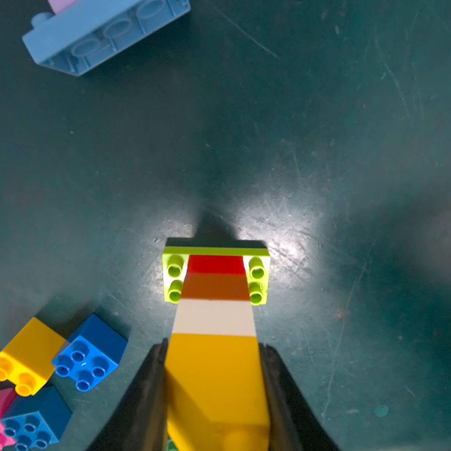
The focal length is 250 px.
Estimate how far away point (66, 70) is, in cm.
11.0
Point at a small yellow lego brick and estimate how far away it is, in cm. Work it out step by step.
Pixel: (21, 363)
Endpoints: (8, 343), (51, 374)
Size in the image = √((51 - 8)² + (374 - 343)²) = 53 px
True size ≈ 3.1 cm
Depth = focal length × true size / size in the image = 250 × 3.1 / 53 = 14.6 cm
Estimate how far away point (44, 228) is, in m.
0.149
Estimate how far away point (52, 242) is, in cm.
15.2
